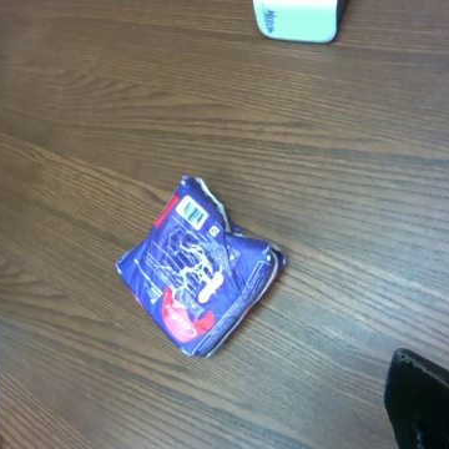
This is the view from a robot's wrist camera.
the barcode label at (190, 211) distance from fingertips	0.295 m
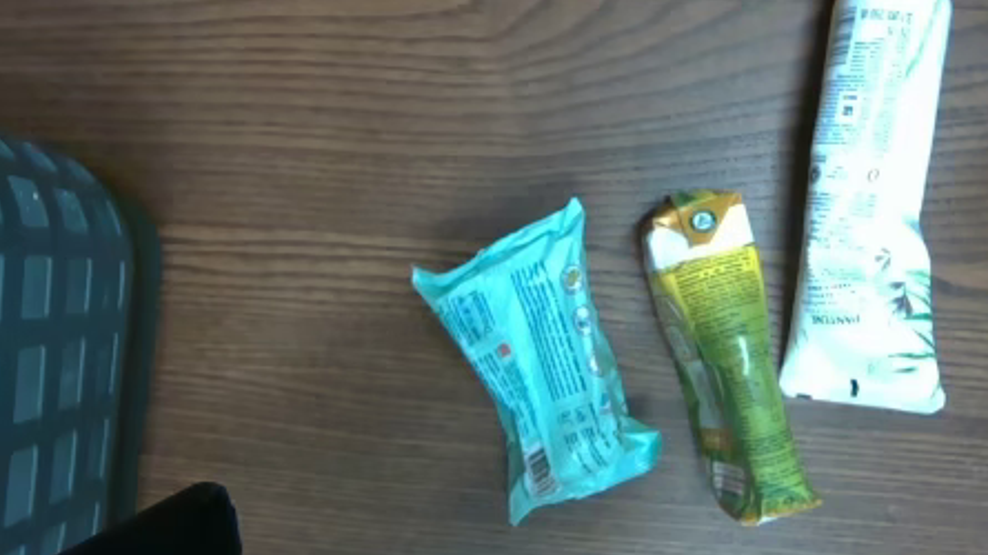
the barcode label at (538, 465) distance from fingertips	0.231 m
